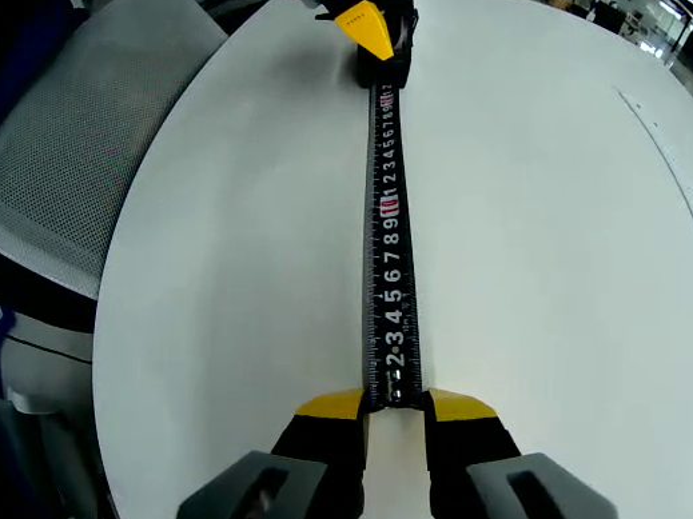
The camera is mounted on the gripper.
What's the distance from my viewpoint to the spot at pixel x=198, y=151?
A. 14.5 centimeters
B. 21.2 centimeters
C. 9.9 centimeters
B. 21.2 centimeters
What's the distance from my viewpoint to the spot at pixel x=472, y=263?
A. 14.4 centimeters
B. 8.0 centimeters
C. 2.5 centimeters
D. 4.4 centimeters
A. 14.4 centimeters
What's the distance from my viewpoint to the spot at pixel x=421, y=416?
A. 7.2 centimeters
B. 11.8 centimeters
B. 11.8 centimeters
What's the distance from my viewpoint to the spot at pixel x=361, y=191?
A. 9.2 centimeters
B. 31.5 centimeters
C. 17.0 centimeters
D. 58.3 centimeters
C. 17.0 centimeters
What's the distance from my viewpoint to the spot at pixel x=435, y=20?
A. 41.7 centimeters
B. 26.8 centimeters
B. 26.8 centimeters
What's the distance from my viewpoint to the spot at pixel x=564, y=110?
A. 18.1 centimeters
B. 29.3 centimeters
A. 18.1 centimeters
